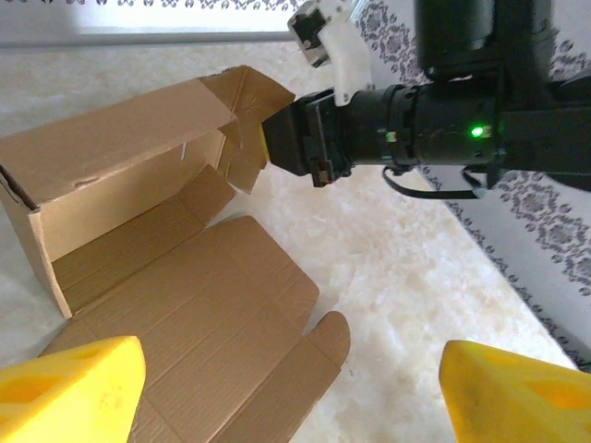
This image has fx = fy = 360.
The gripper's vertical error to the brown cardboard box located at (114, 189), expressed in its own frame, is 34 mm down.
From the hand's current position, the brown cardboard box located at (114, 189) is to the left.
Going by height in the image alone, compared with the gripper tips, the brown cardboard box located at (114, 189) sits higher.
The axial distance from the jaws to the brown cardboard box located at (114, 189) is 212 mm.
